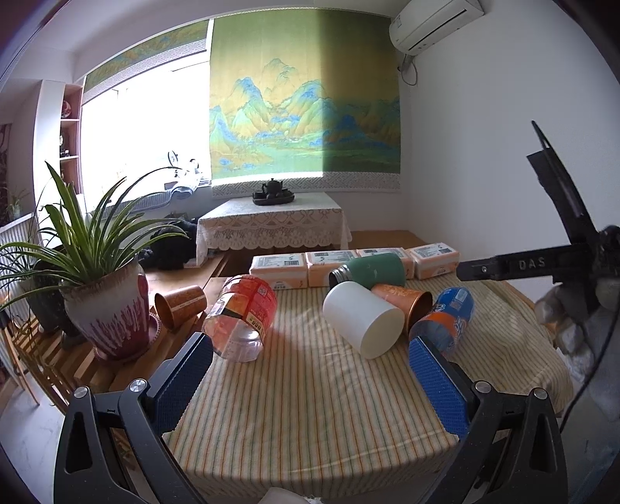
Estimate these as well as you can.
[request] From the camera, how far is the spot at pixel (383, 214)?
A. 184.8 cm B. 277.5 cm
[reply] A
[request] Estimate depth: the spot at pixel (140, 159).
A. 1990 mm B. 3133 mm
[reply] A
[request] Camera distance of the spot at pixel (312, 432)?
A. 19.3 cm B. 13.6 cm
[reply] A
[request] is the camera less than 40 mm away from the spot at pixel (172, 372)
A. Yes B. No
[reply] B
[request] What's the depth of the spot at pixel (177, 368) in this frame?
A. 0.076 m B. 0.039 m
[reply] A
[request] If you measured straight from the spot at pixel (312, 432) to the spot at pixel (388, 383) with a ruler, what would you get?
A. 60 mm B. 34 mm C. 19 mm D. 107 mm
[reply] D
